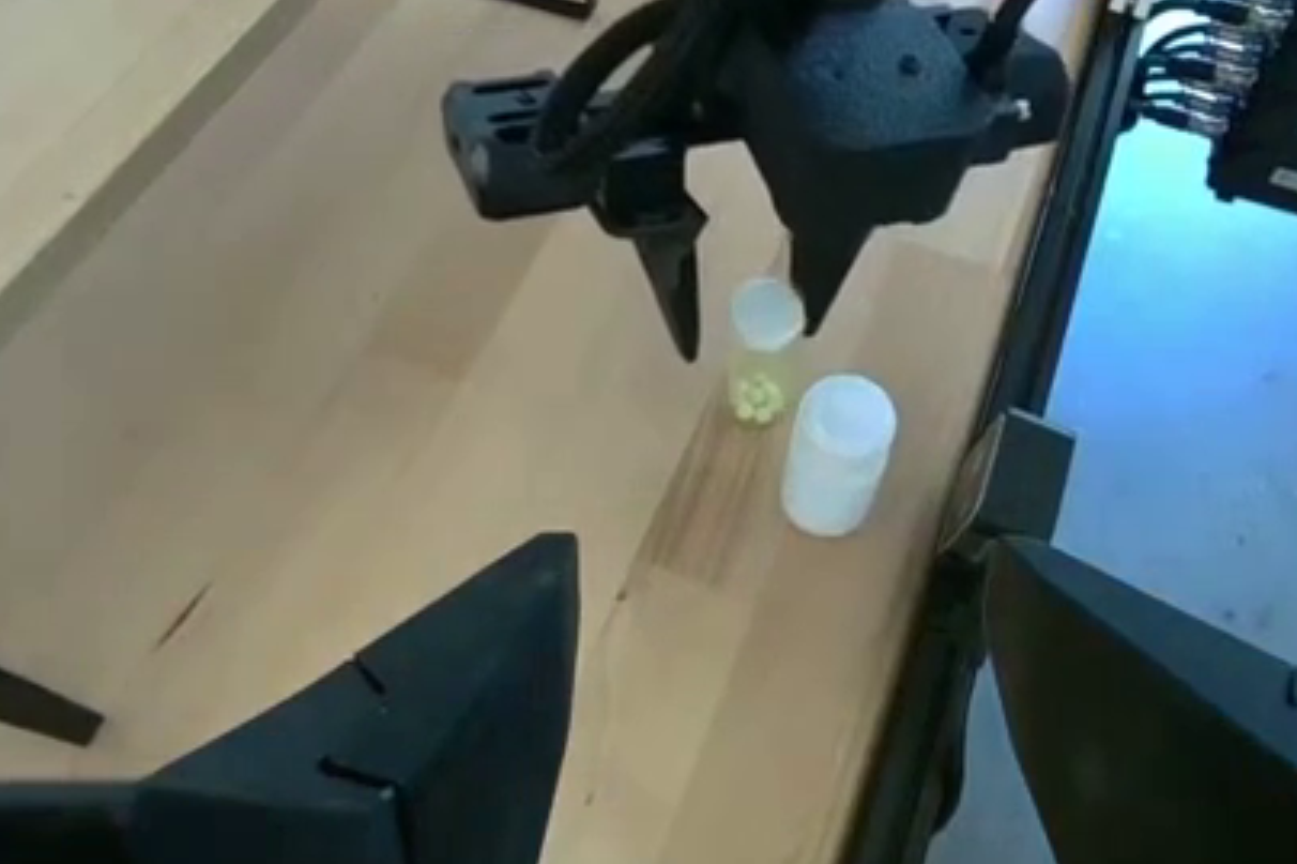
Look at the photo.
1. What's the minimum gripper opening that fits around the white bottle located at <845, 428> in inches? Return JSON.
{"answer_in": 1.2}
